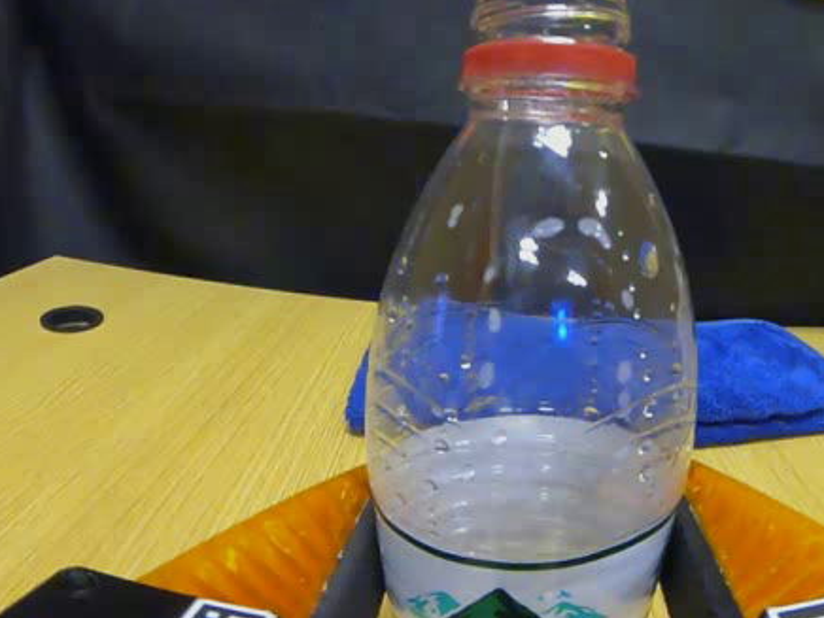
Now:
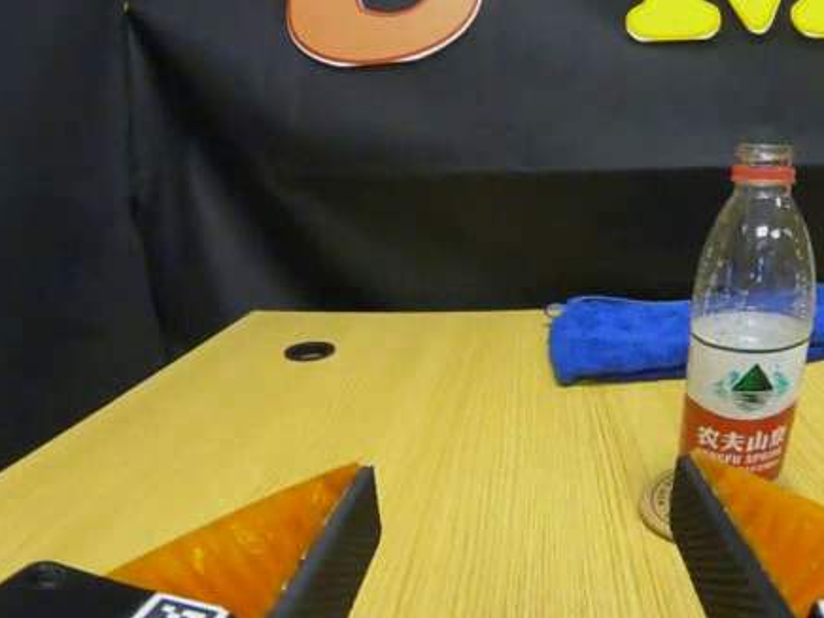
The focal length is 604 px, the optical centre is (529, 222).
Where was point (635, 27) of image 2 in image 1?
out of view
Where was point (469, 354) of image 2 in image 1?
[261, 351]
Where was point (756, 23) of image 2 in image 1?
out of view
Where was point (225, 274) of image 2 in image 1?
[45, 206]
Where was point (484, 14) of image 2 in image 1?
out of view
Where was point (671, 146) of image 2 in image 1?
hidden
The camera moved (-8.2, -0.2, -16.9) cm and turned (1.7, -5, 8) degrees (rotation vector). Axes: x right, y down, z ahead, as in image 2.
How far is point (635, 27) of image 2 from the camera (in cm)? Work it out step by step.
Same point in image 1: out of view, so can't triangulate
Estimated depth ≈ 60.9 cm
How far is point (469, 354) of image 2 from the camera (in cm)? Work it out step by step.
Same point in image 1: (261, 351)
Lens distortion: too large to triangulate
Estimated depth ≈ 54.3 cm
